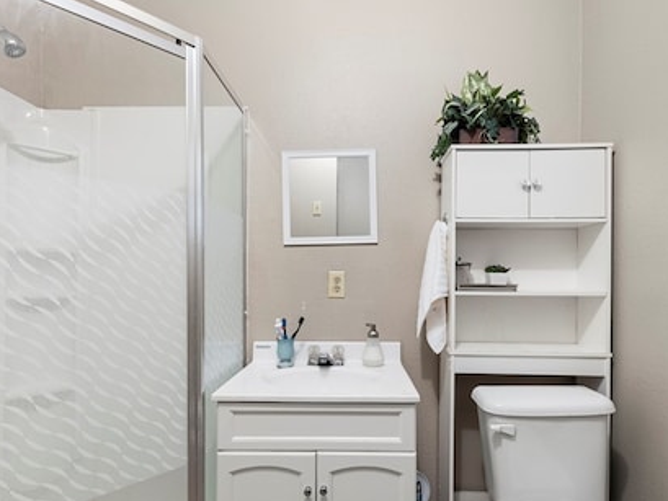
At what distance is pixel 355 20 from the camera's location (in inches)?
73.7

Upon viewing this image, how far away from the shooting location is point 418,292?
1.76 m

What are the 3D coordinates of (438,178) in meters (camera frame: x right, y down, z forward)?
(0.50, -0.33, 1.80)

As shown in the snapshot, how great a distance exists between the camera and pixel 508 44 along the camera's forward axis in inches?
71.3

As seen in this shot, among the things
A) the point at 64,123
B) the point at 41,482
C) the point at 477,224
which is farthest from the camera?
the point at 477,224

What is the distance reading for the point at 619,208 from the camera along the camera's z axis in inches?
57.4

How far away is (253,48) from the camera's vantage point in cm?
191

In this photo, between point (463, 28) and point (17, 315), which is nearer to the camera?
point (17, 315)

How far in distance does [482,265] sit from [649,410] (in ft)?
2.61

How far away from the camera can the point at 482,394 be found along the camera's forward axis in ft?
4.32

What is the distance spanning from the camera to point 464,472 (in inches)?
64.5

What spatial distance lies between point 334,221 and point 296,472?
1069 millimetres

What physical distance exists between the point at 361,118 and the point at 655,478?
1.81m

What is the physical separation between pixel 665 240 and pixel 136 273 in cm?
174

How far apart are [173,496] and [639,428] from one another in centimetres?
166

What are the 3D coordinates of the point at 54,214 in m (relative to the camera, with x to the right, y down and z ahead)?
(-0.82, -0.10, 1.18)

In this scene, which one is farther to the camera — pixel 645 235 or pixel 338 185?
pixel 338 185

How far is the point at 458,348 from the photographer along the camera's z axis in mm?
1552

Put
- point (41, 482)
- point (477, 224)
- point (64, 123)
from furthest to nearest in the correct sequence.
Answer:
point (477, 224)
point (64, 123)
point (41, 482)

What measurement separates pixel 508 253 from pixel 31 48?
1.89 meters

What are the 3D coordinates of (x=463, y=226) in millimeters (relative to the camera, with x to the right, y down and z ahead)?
(579, -99, 1677)

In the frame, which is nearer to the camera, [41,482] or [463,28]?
[41,482]

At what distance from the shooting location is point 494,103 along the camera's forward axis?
156cm
